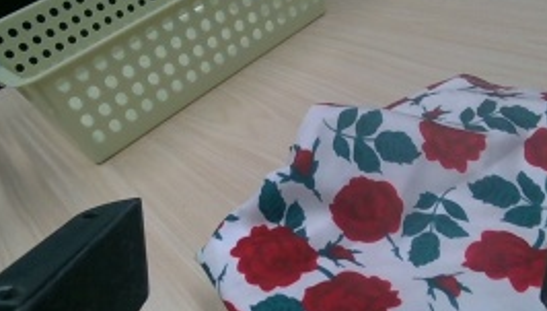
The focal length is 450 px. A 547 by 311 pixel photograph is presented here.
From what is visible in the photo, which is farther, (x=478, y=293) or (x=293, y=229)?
(x=293, y=229)

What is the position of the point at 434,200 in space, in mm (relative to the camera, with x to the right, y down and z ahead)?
(77, 22, 207)

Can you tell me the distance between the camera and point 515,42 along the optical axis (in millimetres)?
329

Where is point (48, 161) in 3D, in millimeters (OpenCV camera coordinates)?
(-193, 6, 396)

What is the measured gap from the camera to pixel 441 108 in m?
0.252

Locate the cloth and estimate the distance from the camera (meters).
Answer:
(500, 174), 0.203 meters

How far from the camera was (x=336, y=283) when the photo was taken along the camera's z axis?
0.188 meters

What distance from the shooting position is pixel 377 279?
0.188 m

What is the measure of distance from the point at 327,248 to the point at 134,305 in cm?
12.7

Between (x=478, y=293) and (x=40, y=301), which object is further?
(x=478, y=293)

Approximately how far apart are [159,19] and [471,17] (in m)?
0.256

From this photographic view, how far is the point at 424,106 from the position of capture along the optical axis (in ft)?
0.848

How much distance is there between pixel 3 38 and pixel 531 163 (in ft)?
1.648

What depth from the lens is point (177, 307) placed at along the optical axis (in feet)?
0.767

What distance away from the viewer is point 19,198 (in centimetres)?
36.3

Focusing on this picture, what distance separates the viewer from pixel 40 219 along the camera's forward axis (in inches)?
13.11

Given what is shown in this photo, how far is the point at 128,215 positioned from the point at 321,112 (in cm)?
15.2
